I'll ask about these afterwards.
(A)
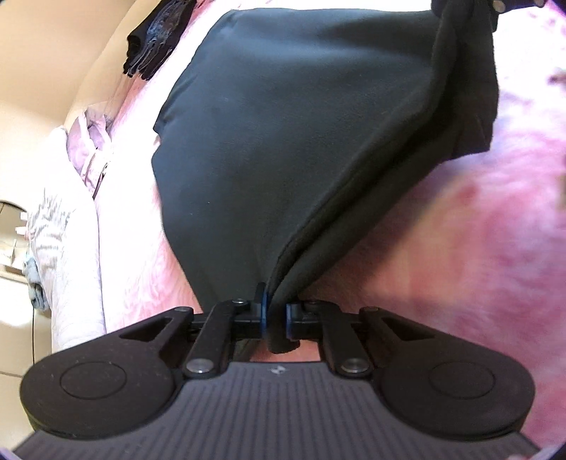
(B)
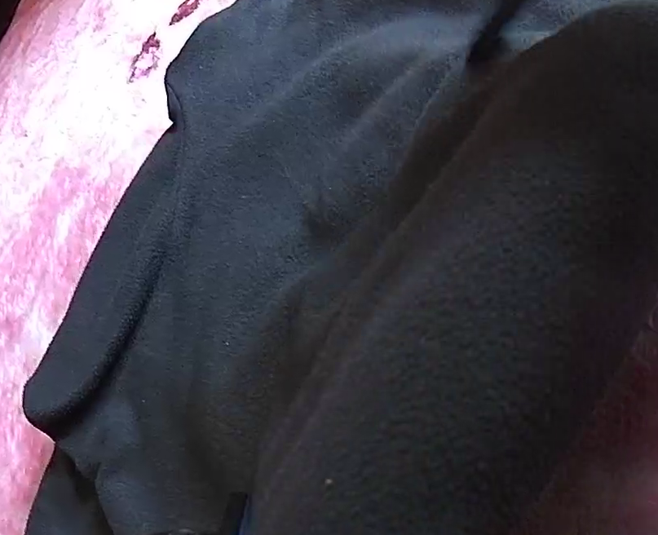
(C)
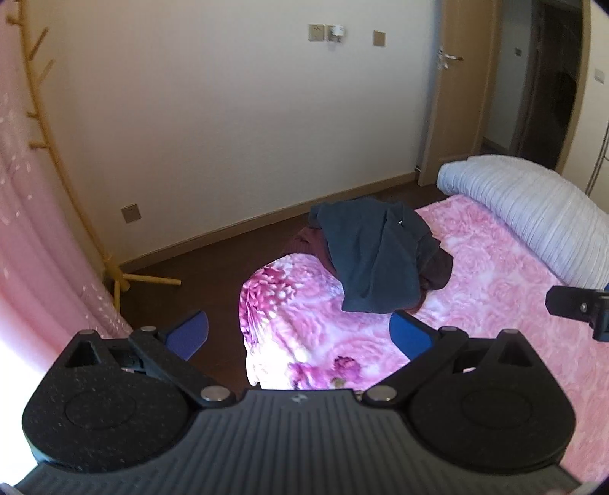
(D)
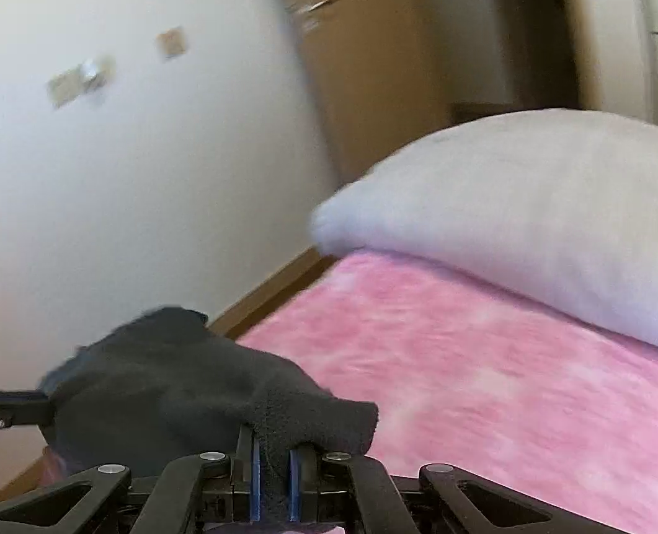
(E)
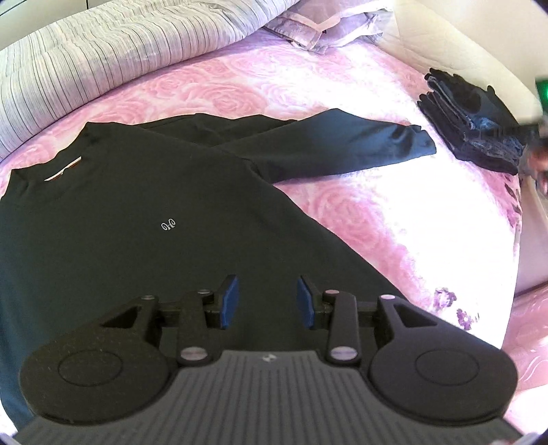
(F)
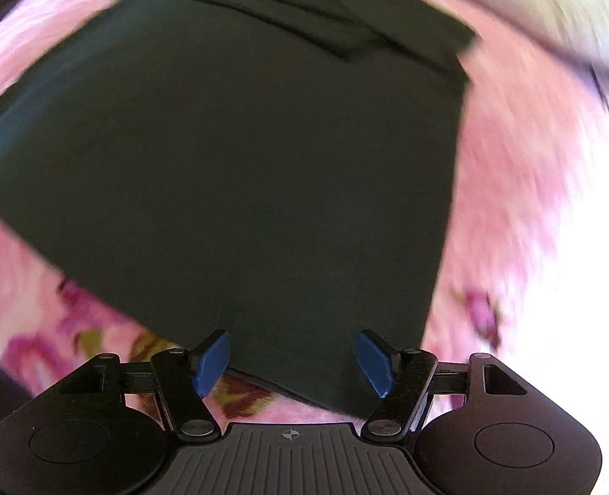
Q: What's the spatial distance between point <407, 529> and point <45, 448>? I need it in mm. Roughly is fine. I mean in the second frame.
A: 292 mm
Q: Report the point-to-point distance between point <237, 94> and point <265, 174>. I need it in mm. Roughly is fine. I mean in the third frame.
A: 498 mm
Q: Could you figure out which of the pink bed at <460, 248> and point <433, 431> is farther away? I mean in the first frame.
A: the pink bed at <460, 248>
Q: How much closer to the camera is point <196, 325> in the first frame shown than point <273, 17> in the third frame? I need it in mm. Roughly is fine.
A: 929 mm
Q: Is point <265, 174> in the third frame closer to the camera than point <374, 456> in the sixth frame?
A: no
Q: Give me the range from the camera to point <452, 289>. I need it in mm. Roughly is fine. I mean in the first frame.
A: 129 mm
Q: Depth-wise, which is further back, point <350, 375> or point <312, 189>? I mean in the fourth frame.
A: point <312, 189>
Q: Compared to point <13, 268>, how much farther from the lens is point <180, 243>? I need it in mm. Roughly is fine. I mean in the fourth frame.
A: 428 mm
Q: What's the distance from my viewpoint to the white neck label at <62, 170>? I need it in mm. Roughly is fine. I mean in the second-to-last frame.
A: 277 mm
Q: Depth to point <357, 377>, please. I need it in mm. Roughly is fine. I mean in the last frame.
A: 171 mm
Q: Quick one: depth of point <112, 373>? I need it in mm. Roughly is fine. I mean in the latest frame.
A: 73 mm
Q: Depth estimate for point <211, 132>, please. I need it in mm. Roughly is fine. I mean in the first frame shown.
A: 300 mm
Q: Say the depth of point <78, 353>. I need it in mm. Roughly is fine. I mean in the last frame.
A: 156 mm
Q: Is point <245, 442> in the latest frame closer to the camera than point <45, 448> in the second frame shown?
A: yes
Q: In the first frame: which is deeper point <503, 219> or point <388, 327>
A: point <503, 219>
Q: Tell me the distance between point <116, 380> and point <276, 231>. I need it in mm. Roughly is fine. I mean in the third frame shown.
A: 1840 mm
